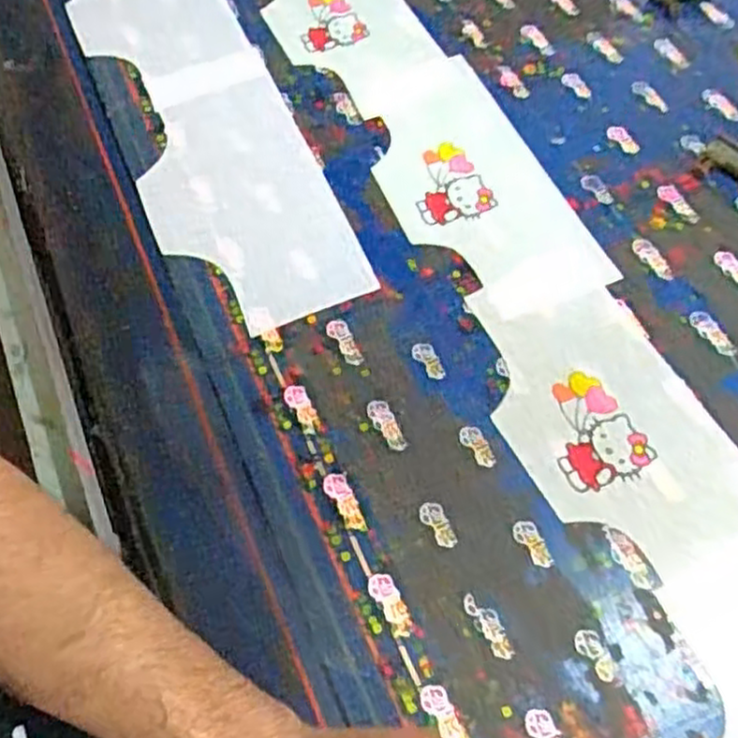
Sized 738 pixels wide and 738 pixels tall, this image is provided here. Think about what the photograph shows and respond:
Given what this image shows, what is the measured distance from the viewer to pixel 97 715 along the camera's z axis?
33.1cm

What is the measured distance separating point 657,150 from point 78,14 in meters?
0.63

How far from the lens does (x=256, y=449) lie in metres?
0.55

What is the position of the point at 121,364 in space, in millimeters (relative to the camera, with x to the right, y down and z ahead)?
(-202, -3, 608)

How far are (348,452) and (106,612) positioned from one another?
22.9cm

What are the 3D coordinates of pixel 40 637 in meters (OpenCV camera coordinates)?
(-0.139, 0.114, 0.318)

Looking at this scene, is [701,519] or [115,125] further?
[115,125]

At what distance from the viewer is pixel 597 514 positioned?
504 mm

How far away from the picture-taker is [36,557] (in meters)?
0.32

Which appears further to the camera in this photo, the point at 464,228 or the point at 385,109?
the point at 385,109

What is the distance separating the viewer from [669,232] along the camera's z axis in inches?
24.60

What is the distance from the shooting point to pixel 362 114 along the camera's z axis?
70.1 cm

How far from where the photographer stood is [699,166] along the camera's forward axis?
0.65 metres

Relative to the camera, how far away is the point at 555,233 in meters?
0.62

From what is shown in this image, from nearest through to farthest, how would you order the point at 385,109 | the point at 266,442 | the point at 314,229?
1. the point at 266,442
2. the point at 314,229
3. the point at 385,109

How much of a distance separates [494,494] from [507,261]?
0.668 ft

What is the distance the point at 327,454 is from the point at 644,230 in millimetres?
329

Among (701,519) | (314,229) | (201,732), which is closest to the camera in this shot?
(201,732)

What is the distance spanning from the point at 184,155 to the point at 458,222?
0.26 metres

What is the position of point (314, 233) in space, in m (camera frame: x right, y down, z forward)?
(-0.046, -0.113, 0.626)

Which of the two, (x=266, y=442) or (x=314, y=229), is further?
(x=314, y=229)

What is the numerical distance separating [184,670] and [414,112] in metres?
0.54

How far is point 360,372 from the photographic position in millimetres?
566
